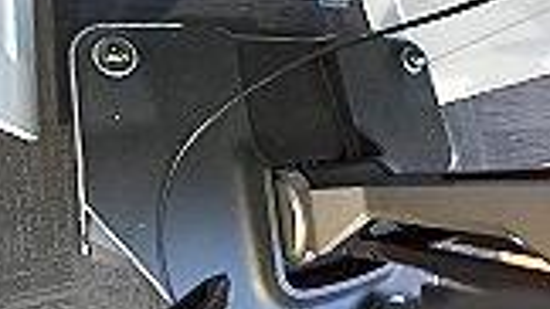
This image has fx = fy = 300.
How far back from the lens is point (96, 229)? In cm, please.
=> approximately 35.9 cm
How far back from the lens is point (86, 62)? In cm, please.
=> approximately 38.5 cm
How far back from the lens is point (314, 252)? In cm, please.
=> approximately 35.1 cm
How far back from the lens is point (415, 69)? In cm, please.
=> approximately 61.6 cm
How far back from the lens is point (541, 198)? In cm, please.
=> approximately 17.4 cm
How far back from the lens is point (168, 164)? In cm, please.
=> approximately 39.7 cm
